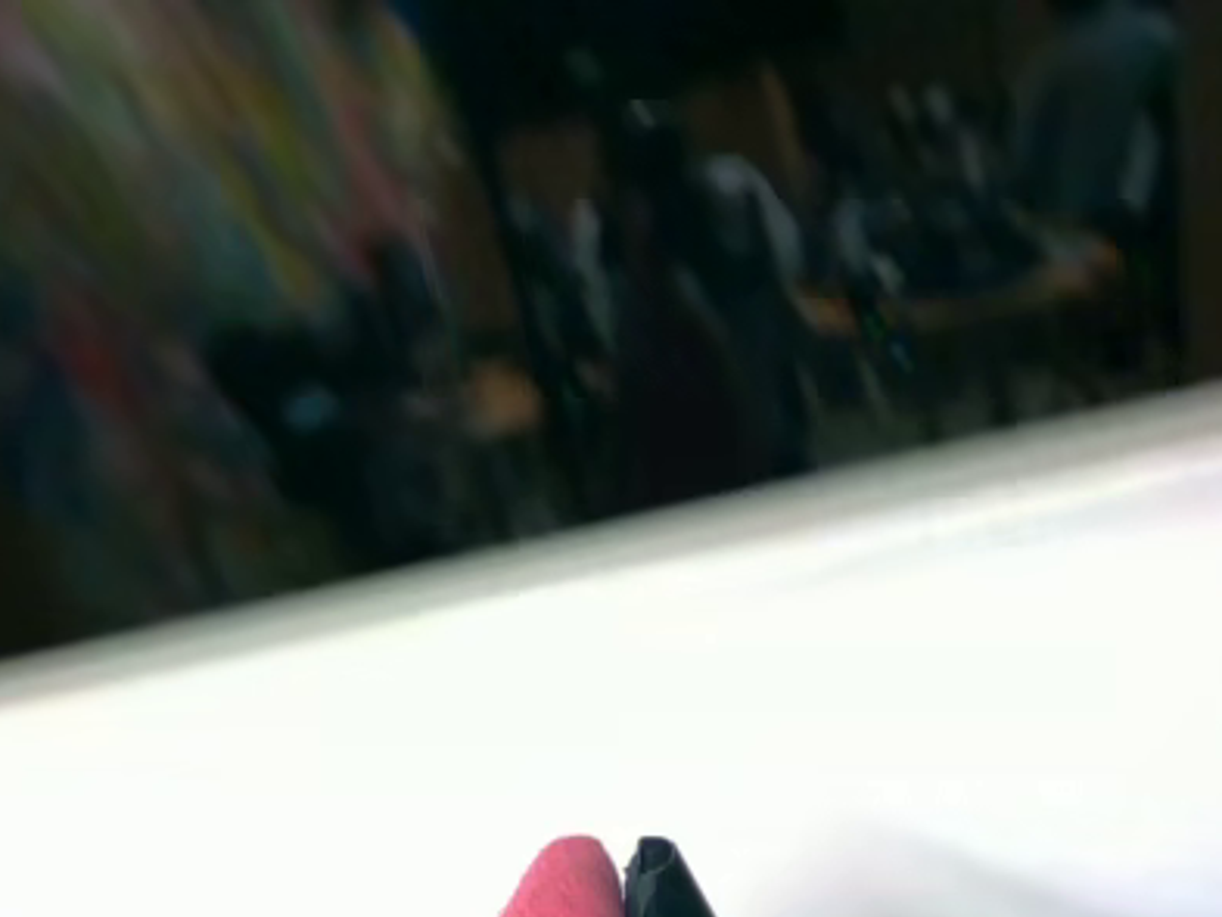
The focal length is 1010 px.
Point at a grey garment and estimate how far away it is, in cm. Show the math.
Location: (1099, 76)
Edge pixels: (1017, 95), (1151, 119)
Span in pixels = √((1151 − 1017)² + (119 − 95)²) = 136 px
Actual span ≈ 6.0 cm
Depth = focal length × actual span ÷ span in pixels = 1010 × 6.0 ÷ 136 = 44.6 cm
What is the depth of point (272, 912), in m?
0.545
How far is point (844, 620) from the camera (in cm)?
46.9
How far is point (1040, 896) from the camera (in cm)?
52.1
